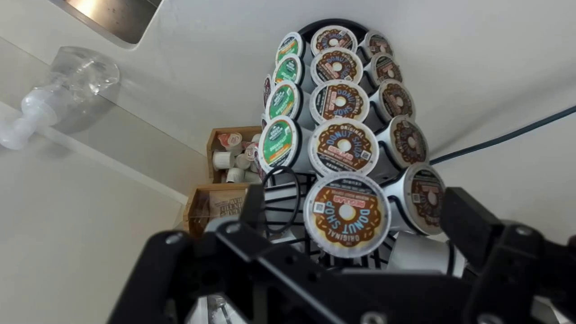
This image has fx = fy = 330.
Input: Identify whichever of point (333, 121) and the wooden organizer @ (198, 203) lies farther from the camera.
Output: The wooden organizer @ (198, 203).
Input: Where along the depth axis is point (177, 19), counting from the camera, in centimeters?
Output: 44.7 centimeters.
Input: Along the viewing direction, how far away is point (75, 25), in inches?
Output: 18.2 inches.
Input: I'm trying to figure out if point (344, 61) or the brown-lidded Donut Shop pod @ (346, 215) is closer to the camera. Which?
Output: The brown-lidded Donut Shop pod @ (346, 215).
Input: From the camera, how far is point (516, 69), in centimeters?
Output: 46.2 centimeters.
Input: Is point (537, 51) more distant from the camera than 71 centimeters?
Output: No.
